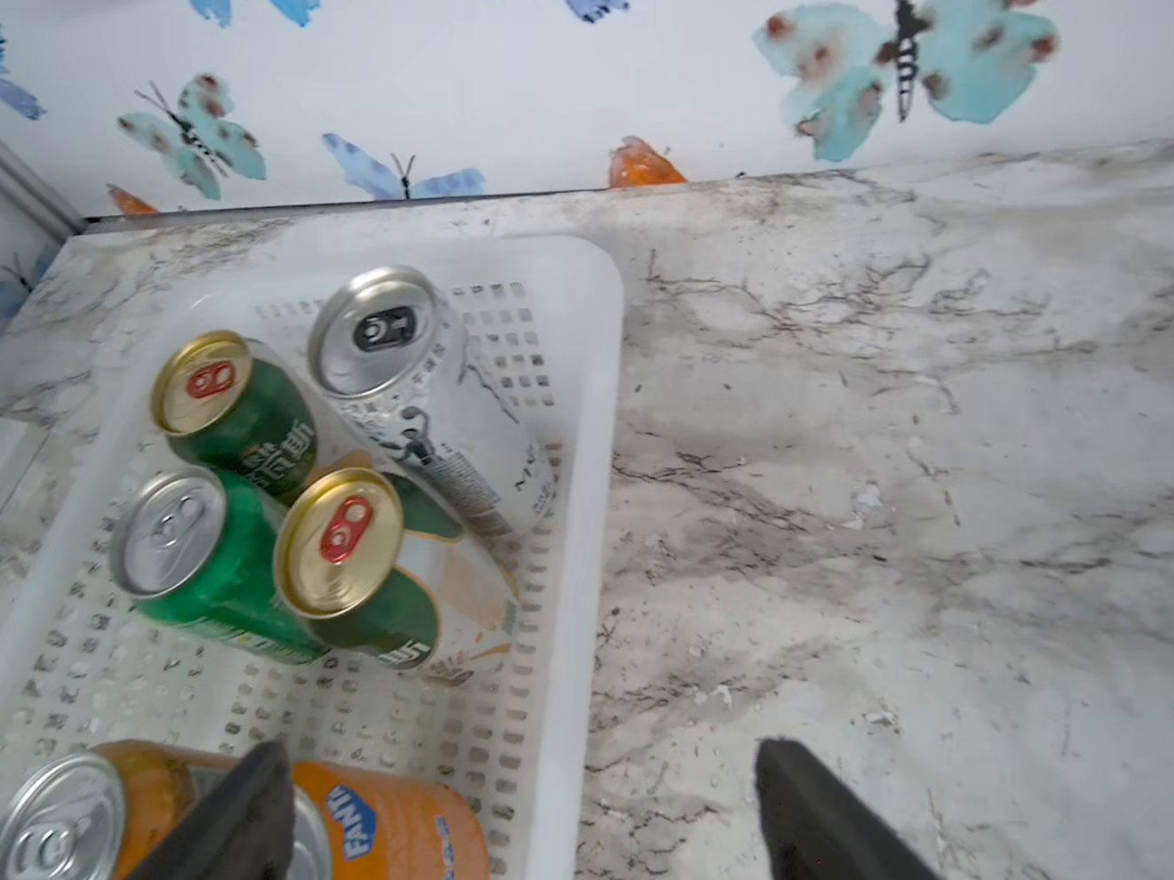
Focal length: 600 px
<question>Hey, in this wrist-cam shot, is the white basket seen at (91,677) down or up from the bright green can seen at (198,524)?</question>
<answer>down</answer>
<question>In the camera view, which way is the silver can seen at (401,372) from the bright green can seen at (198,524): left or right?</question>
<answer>right</answer>
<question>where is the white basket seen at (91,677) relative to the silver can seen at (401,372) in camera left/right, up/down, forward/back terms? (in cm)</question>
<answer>16.0 cm to the left, 12.6 cm down and 7.7 cm forward</answer>
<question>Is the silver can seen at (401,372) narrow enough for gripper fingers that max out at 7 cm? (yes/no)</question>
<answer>yes</answer>
